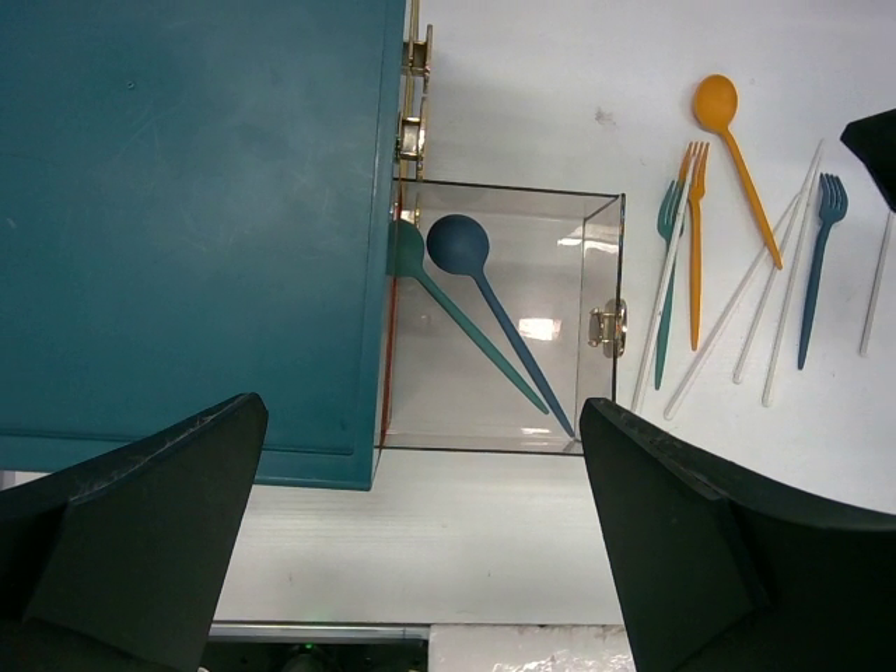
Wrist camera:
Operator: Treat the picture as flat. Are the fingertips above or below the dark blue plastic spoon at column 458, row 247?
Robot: Below
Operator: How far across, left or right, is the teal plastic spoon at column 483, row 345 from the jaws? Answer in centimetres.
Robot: Right: 3.4 cm
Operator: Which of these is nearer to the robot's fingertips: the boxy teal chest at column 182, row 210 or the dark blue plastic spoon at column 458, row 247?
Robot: The boxy teal chest
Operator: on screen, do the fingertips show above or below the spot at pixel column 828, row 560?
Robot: Above
